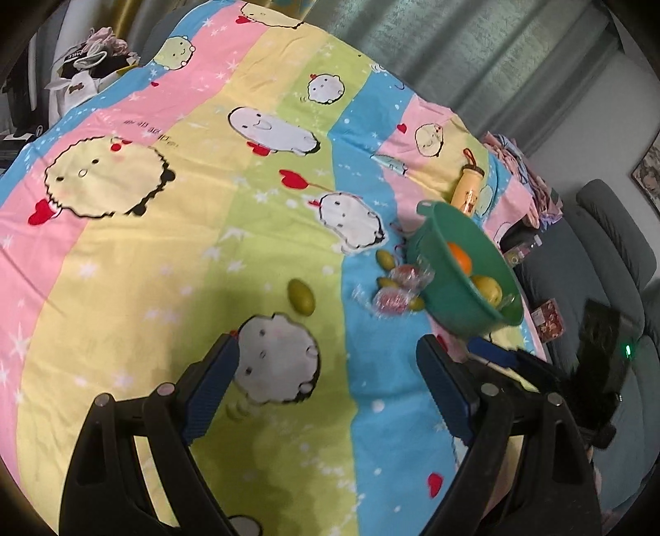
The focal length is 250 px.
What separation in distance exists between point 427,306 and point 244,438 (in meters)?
0.239

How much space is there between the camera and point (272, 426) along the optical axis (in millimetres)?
134

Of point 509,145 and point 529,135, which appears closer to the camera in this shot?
point 509,145

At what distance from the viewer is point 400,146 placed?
1.717 ft

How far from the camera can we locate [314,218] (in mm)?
282

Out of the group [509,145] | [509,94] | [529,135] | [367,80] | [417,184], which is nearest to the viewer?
[367,80]

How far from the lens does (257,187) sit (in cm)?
26.4

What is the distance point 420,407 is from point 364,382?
0.208 ft

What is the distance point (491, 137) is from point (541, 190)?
27.3 cm

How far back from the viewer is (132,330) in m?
0.123

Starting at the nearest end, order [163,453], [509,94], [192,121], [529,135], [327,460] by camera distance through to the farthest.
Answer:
1. [163,453]
2. [327,460]
3. [192,121]
4. [509,94]
5. [529,135]

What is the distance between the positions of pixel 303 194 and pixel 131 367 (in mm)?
259

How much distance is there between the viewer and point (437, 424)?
190 mm

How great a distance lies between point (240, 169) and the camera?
0.267 metres

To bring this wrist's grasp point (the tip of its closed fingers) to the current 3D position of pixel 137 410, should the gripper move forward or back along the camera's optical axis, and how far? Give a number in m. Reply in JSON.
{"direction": "back", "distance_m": 0.074}

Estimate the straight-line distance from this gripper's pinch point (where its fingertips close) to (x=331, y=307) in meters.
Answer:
0.092

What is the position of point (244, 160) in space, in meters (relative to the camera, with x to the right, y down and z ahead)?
(-0.108, -0.135, 0.281)

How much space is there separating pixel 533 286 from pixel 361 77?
2.802ft

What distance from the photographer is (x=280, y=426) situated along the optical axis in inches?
5.39

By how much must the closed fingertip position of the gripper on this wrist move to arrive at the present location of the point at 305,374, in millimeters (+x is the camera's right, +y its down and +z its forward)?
(-18, 41, 41)

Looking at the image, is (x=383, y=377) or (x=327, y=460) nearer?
(x=327, y=460)

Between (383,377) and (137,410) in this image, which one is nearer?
(137,410)

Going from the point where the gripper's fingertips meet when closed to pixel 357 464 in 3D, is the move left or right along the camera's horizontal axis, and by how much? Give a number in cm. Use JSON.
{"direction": "right", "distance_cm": 1.9}

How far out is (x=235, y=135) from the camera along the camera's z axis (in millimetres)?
303

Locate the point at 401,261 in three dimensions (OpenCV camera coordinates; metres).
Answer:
(0.092, -0.010, 0.323)

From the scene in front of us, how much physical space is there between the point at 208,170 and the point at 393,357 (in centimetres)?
27.2

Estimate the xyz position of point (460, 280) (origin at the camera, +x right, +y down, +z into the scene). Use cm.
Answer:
(13.2, 1.2, 23.5)
